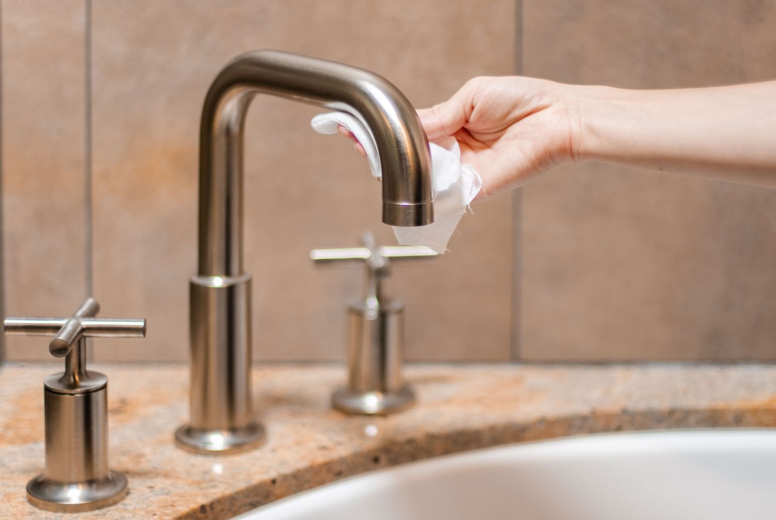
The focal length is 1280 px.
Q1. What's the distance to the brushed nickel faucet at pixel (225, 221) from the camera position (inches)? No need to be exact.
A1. about 29 inches

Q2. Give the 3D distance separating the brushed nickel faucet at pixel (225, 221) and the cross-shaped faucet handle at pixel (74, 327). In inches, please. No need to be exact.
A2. about 4 inches

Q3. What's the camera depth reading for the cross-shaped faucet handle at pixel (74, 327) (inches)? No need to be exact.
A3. about 26 inches

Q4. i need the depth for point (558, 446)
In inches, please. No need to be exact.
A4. about 32 inches

